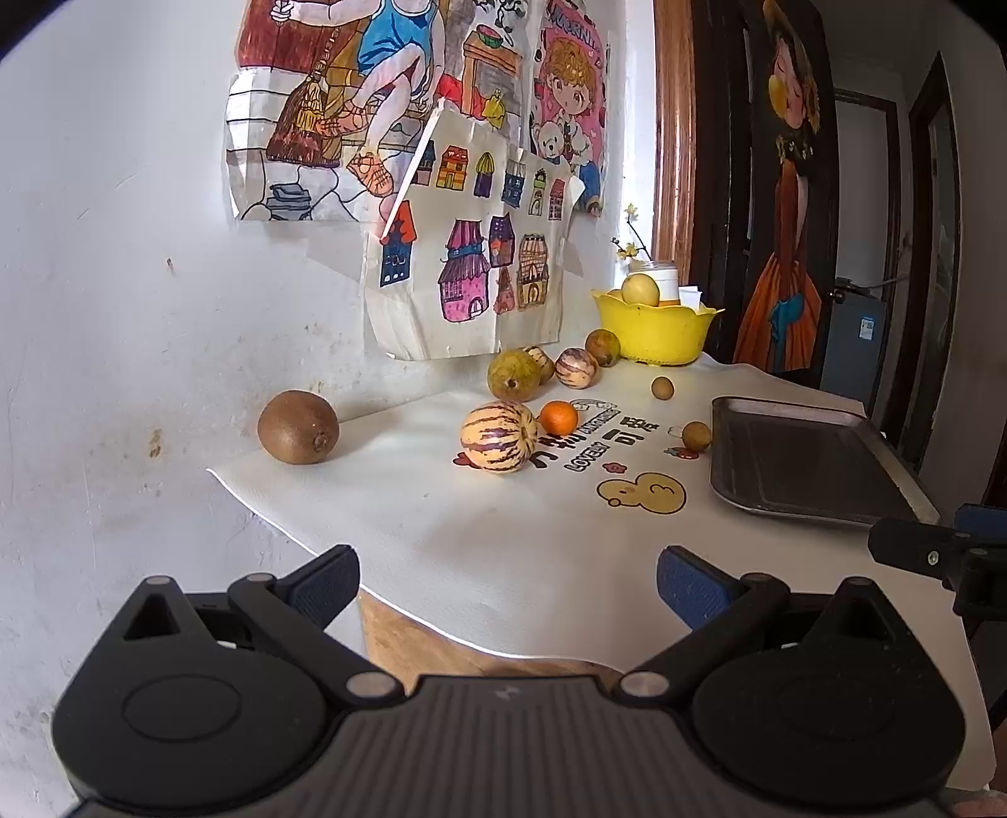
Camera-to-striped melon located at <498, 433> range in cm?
30.4 centimeters.
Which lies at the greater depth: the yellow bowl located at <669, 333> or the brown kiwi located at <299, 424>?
The yellow bowl.
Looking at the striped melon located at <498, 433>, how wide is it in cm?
5.2 centimeters.
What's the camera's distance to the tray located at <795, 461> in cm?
36.7 centimeters.
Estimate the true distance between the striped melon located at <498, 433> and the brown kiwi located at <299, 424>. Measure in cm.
13.3 centimeters.
